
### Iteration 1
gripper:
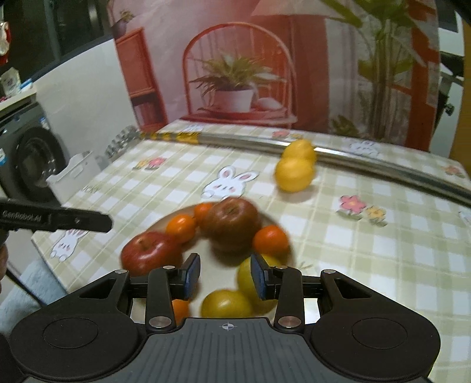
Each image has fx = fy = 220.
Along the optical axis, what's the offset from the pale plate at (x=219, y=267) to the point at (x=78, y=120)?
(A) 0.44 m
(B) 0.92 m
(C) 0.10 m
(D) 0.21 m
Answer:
B
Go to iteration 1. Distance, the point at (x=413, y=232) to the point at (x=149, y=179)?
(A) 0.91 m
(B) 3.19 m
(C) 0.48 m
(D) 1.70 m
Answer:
C
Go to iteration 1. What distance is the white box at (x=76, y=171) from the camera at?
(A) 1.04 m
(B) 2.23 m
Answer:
A

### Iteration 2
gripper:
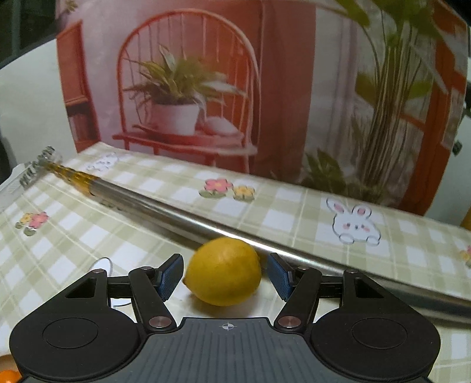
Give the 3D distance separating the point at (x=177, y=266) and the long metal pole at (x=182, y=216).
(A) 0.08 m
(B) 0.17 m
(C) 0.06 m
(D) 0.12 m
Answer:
D
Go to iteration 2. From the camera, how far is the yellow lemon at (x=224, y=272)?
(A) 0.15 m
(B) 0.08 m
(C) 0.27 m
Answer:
A
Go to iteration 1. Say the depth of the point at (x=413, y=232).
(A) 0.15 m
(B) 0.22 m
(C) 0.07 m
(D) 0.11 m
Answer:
B
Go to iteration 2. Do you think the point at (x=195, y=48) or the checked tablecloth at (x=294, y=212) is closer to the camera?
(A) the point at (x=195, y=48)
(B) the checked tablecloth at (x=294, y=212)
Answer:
B
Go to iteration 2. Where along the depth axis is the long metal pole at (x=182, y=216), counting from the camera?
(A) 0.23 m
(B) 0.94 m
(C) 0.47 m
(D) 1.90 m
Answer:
A
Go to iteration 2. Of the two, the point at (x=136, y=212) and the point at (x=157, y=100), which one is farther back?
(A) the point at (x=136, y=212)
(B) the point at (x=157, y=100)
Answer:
B
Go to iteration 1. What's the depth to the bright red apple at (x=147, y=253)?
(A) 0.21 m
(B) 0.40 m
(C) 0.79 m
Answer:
A
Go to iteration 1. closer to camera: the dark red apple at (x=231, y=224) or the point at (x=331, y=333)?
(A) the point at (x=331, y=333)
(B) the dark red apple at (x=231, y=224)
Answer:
A
